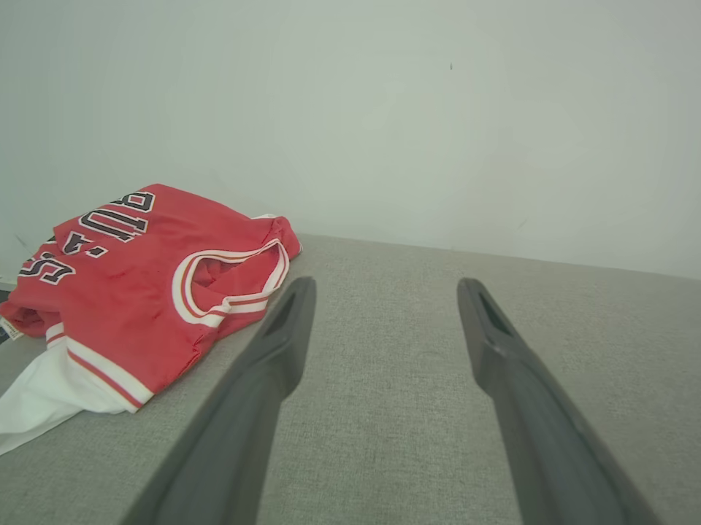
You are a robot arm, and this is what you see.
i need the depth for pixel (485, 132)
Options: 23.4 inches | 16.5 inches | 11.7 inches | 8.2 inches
23.4 inches
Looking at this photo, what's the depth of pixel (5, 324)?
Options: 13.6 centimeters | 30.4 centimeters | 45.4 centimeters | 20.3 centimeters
30.4 centimeters
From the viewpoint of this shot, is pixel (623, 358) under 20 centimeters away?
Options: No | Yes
No
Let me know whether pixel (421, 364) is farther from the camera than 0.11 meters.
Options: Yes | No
Yes
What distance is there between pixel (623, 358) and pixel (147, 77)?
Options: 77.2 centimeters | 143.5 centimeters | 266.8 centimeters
77.2 centimeters
